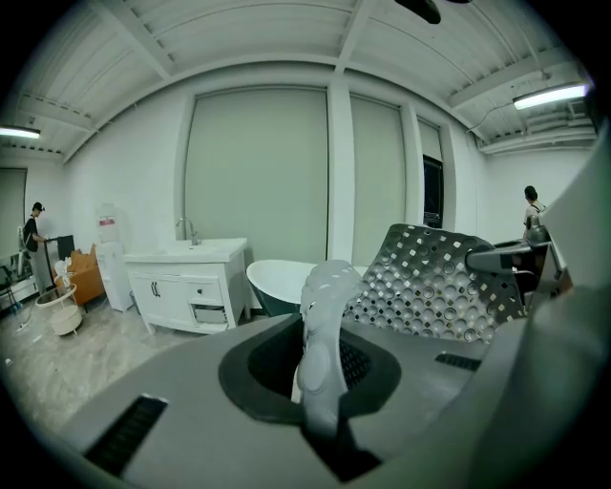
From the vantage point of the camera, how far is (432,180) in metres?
1.652

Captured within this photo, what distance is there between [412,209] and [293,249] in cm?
152.7

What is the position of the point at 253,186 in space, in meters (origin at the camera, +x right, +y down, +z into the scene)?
(-0.514, -0.585, 1.362)

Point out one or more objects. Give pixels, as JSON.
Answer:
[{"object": "bath mat", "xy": [434, 287]}]

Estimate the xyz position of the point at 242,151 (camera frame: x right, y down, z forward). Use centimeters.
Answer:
(-63.5, -96.5, 128.1)

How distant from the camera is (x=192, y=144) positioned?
1.178 meters

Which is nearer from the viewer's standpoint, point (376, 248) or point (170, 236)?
point (170, 236)

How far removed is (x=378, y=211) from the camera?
5.152 feet

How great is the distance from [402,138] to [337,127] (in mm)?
1024

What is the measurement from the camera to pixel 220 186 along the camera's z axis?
1313mm

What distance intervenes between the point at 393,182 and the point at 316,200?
101.6cm

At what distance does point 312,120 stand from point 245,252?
1.626 meters

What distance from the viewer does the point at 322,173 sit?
1.436 m

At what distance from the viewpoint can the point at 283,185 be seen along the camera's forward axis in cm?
140.1

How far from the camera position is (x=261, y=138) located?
4.203ft

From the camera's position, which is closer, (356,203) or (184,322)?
(184,322)

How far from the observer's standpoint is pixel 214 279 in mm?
843

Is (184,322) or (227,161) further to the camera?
(227,161)
